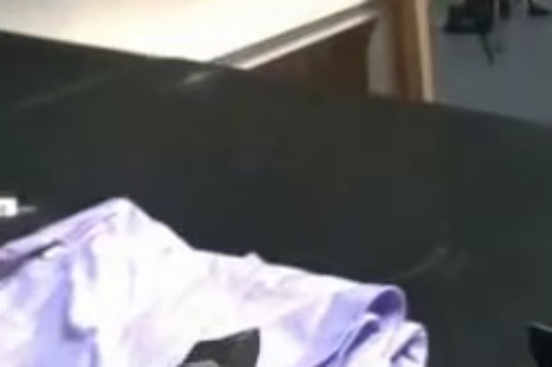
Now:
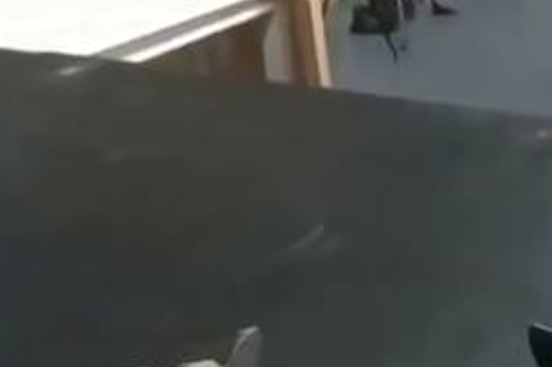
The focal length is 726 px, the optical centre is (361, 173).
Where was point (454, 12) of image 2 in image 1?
[551, 12]
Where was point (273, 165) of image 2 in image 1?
[391, 183]
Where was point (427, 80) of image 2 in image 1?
[523, 82]
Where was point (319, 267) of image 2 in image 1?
[440, 288]
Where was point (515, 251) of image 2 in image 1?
out of view
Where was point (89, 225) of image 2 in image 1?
[221, 234]
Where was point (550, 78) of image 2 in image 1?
out of view
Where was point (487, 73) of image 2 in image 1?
out of view
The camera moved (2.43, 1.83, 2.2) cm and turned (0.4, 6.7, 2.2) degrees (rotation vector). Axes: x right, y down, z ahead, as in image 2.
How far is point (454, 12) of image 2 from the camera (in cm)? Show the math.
Same point in image 1: (551, 12)
Lens distortion: small
Corrected for the turn = (551, 12) rotated by (-0.4, -6.7, -2.2) degrees = (456, 16)
Parallax in y = 16 - 12 = 4 px, too small to triangulate
Estimated depth ≈ 425.3 cm
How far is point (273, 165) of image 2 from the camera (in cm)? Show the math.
Same point in image 1: (391, 183)
Lens distortion: small
Corrected for the turn = (391, 183) rotated by (-0.4, -6.7, -2.2) degrees = (306, 189)
Parallax in x = 306 - 273 = 33 px
Pixels from centre = 306 - 361 = -55 px
Depth = (focal length * move right - pixels from centre * move ahead) / parallax = (726 * 2.43 - (-55) * 2.2) / 33 = (1764.18 - (-121)) / 33 = 1885.18 / 33 = 57.1 cm
